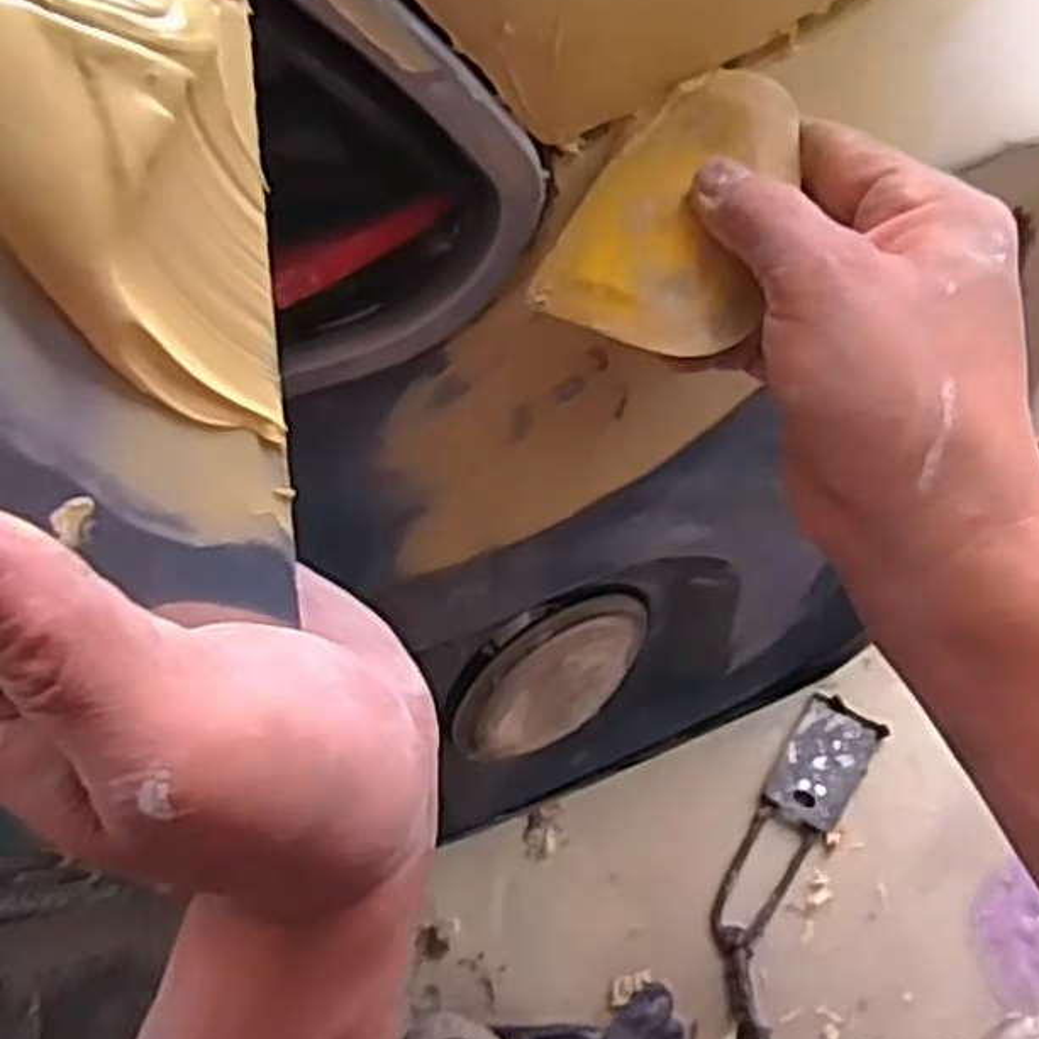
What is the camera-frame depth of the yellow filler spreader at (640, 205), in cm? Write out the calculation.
Edge pixels: (737, 68), (628, 346)
True size across the view ≈ 9.1 cm
Apparent size = √((737 − 628)² + (346 − 68)²) = 299 px
Focal length ≈ 1090 px
Depth = focal length × true size / apparent size = 1090 × 9.1 / 299 = 33.2 cm
